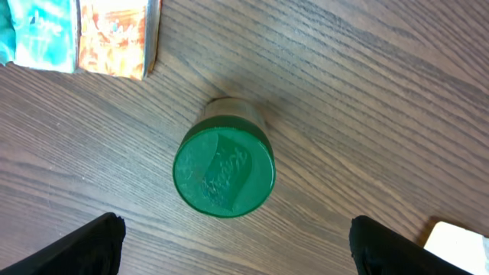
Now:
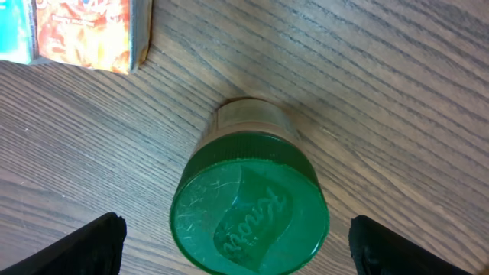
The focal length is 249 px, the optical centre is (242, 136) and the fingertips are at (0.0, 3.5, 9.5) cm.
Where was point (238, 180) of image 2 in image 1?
[216, 143]
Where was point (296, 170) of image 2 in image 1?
[252, 135]
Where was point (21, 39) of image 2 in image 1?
[69, 56]
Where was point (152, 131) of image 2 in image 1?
[156, 124]
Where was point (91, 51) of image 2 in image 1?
[115, 64]
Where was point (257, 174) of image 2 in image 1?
[228, 138]
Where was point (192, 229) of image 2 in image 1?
[187, 178]
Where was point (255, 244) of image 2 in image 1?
[229, 189]
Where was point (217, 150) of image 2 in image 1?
[203, 125]
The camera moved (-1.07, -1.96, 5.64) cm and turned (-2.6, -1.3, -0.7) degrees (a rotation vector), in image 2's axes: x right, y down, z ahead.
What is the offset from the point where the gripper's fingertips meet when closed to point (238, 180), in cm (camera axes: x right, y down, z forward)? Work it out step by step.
Match in image 1: (216, 143)
Lens distortion: small
Without the rotation = (216, 143) rotated by (2.6, 1.3, 0.7) degrees = (222, 131)
Shift in y = 131 − 180 = -49 px
Pixels from centre = 131 − 136 = -5 px
Depth = (focal length × move down − pixels from centre × move ahead) / shift = (249 × (-1.96) − (-5) × 5.64) / (-49) = (-488.04 − (-28.2)) / (-49) = -459.84 / (-49) = 9.4 cm
Right of the camera = (x − centre x) × depth / focal length = (238 − 242) × 9.4 / 249 = -0.2 cm
Down from the camera = (y − centre y) × depth / focal length = (180 − 136) × 9.4 / 249 = 1.7 cm
Offset = (right, down, depth) − fingertips = (-0.2, 1.7, 9.4) − (0.0, 3.5, 9.5) = (-0.2, -1.8, -0.1) cm
Would the fingertips close on that exact spot? maybe
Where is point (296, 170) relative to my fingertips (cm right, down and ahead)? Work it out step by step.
Match in image 1: (252, 135)
Lens distortion: small
Without the rotation = (252, 135) rotated by (2.6, 1.3, 0.7) degrees = (258, 124)
Shift in y = 124 − 170 = -46 px
Pixels from centre = 124 − 136 = -12 px
Depth = (focal length × move down − pixels from centre × move ahead) / shift = (249 × (-1.96) − (-12) × 5.64) / (-46) = (-488.04 − (-67.68)) / (-46) = -420.36 / (-46) = 9.1 cm
Right of the camera = (x − centre x) × depth / focal length = (296 − 242) × 9.1 / 249 = 2.0 cm
Down from the camera = (y − centre y) × depth / focal length = (170 − 136) × 9.1 / 249 = 1.2 cm
Offset = (right, down, depth) − fingertips = (2.0, 1.2, 9.1) − (0.0, 3.5, 9.5) = (2.0, -2.3, -0.4) cm
Would the fingertips close on that exact spot? no
